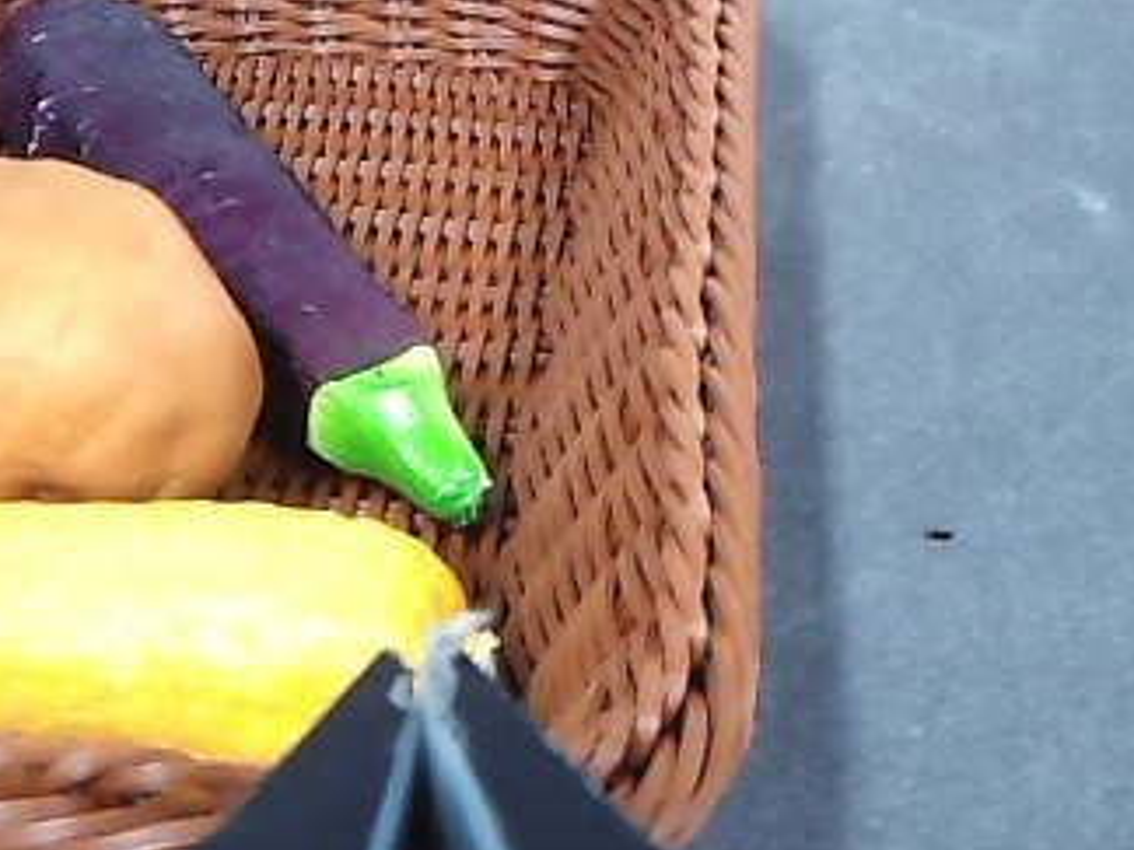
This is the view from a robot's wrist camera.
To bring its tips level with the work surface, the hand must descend 10 centimetres.
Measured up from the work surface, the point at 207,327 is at 6 centimetres.
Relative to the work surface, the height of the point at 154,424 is 5 centimetres.
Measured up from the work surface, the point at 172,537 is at 5 centimetres.
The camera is 21 centimetres above the work surface.
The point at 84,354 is 6 centimetres above the work surface.
